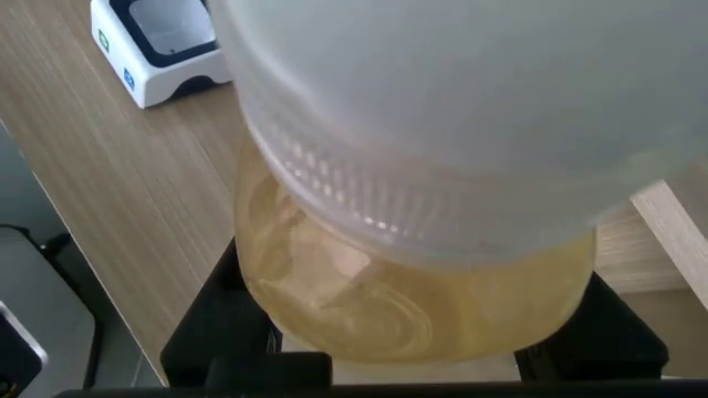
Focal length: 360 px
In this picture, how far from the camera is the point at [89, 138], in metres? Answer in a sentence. From where the picture was taken, the point at [89, 138] is about 0.329 metres away.
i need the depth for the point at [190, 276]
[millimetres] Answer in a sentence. From the lens, the point at [190, 276] is about 330 millimetres away.
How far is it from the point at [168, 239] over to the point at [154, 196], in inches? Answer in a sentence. The point at [168, 239] and the point at [154, 196] are 1.7 inches apart.
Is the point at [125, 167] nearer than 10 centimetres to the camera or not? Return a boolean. False
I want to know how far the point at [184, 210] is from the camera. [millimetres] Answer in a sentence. The depth of the point at [184, 210] is 347 millimetres.
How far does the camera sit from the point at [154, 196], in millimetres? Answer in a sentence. From where the picture was taken, the point at [154, 196] is about 339 millimetres away.
